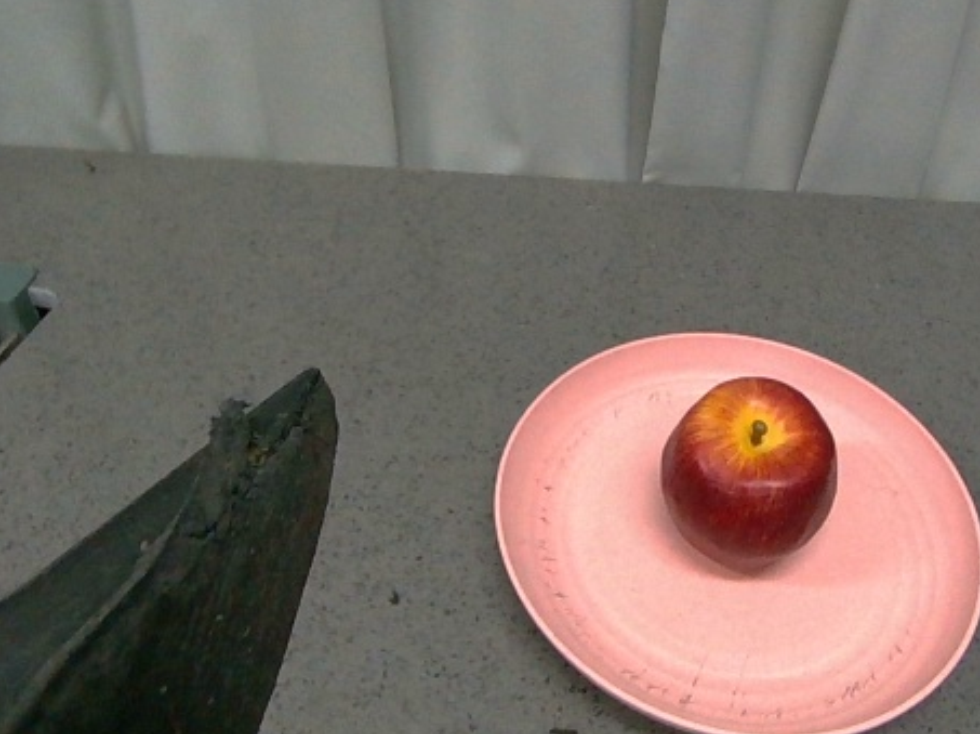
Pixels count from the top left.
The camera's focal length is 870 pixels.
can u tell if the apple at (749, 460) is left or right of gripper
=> It's right for the apple at (749, 460).
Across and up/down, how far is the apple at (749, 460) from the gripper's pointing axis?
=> It's 0.054 metres to the right and 0.200 metres down.
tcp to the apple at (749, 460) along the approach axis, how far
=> The apple at (749, 460): 0.195 metres.
